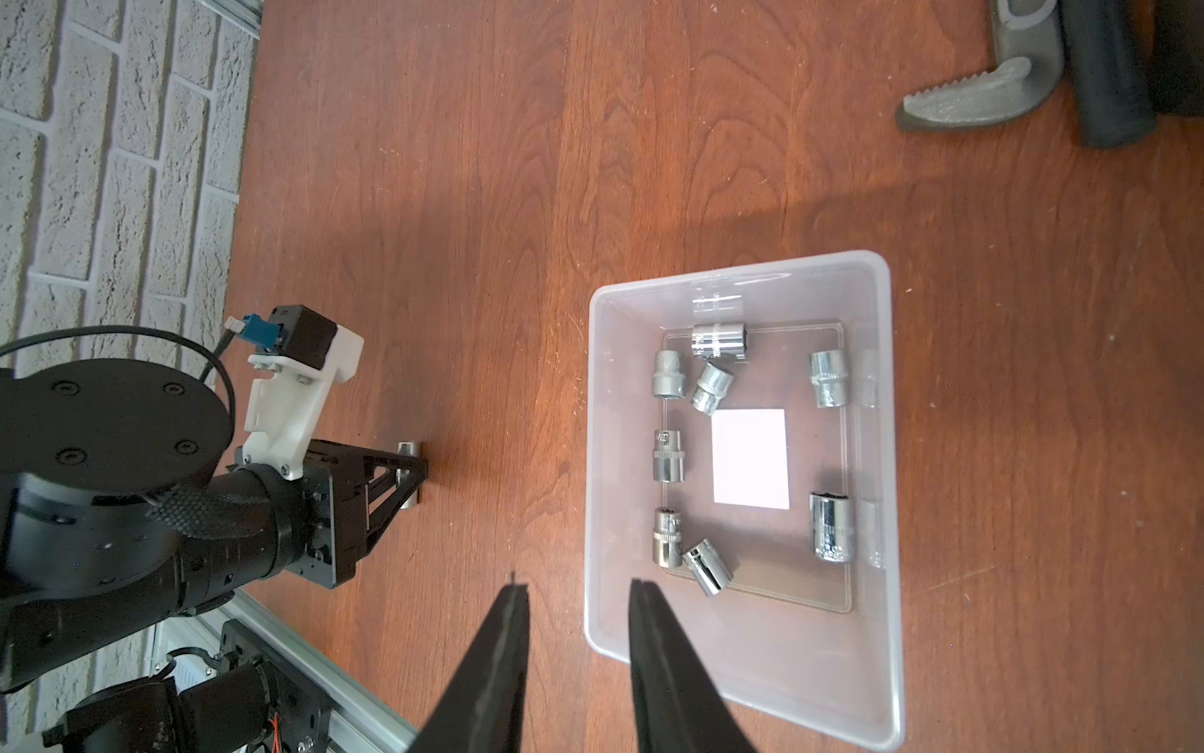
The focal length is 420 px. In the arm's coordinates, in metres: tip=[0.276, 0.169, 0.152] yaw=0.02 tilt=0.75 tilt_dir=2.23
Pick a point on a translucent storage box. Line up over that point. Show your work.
Translucent storage box: at (796, 639)
Spot straight below the gripper: (719, 503)
Gap right in the image ≈ 0.034 m
Gap up in the image ≈ -0.053 m
Image right, in the arm's axes = (cos(yaw), sin(yaw)) = (cos(0.02), sin(0.02)) = (1.000, 0.020)
Image up, in the arm's axes = (-sin(yaw), cos(yaw)) = (-0.020, 1.000)
Move = gap right · image right + gap up · image up = 0.034 · (1.000, 0.020) + (-0.053) · (-0.020, 1.000) = (0.035, -0.052) m
Goal = tip + move = (0.276, 0.169) + (0.035, -0.052) = (0.311, 0.117) m
Length of the move = √(0.035² + (-0.052)²) = 0.063 m
Lined up before moving (within 0.02 m)? 0.063 ≥ 0.02, so no
